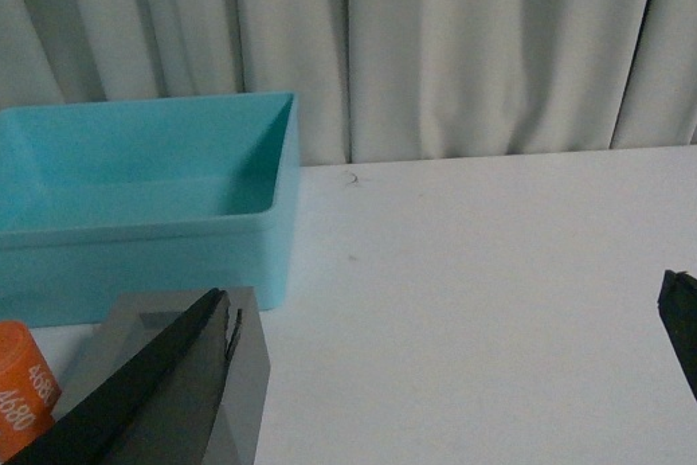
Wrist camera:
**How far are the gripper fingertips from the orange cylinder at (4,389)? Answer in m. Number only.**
0.32

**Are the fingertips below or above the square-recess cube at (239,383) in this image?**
above

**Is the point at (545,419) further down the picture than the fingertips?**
yes

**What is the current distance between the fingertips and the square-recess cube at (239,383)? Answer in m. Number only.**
0.27

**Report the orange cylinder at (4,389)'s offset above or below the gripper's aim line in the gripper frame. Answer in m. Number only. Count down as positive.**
0.19

